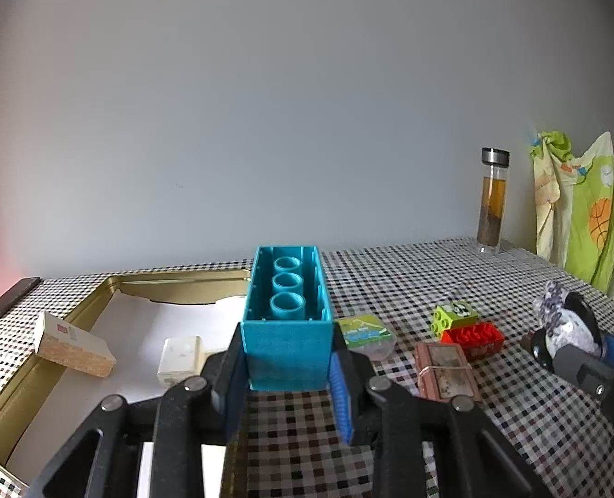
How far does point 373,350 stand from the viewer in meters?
0.233

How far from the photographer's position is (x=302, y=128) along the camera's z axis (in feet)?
1.454

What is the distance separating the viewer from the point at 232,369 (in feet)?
0.269

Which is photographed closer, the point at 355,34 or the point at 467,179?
the point at 355,34

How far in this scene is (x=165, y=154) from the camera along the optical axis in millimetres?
410

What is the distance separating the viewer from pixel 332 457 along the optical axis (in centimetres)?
14.8

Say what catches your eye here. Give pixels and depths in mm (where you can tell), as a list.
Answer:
- big teal plastic building block (287, 318): 99 mm
- red brick (474, 339): 228 mm
- tablecloth (455, 277): 402 mm
- lime-green brick (455, 317): 249 mm
- gold metal tin tray (42, 367)

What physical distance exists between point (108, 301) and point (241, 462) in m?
0.267

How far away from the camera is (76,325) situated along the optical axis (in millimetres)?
212

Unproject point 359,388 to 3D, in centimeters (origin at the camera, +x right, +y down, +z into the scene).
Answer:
(1.6, 4.2, 7.6)

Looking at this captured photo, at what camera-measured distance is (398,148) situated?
0.486 meters

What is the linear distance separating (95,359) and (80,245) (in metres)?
0.371

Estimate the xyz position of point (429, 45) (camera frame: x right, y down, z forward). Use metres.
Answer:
(0.261, -0.420, 0.426)

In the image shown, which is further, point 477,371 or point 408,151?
point 408,151

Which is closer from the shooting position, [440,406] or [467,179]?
[440,406]

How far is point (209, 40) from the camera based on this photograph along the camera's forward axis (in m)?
0.358

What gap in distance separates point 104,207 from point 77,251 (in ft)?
0.381

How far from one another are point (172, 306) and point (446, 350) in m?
0.303
